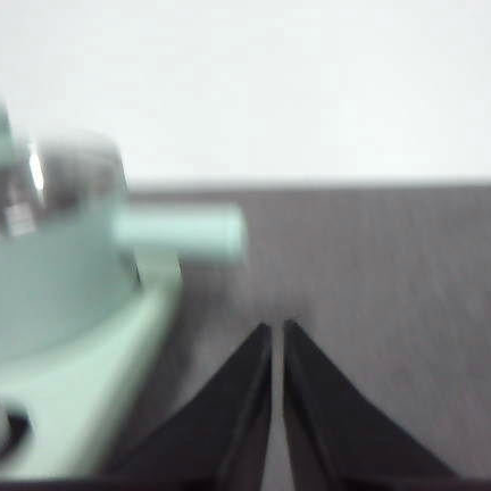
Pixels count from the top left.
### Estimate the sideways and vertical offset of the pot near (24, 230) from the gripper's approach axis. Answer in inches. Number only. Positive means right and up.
[-5.3, -1.4]

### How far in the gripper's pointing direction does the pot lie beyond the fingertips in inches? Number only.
6.0

